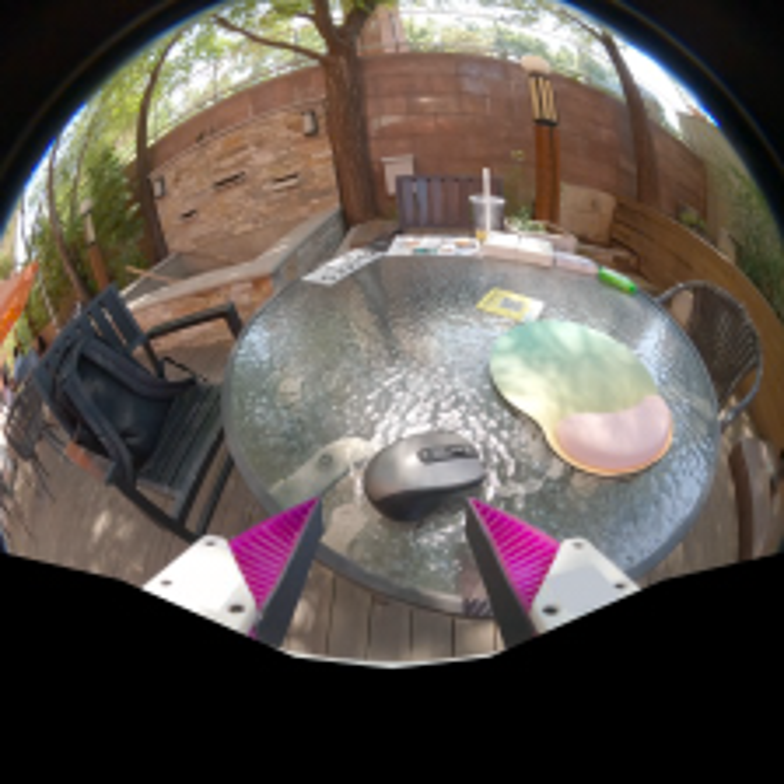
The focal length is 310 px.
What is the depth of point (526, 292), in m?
0.46
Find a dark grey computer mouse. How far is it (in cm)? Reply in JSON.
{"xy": [411, 477], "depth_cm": 20.7}
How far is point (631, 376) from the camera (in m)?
0.29
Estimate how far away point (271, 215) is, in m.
2.91
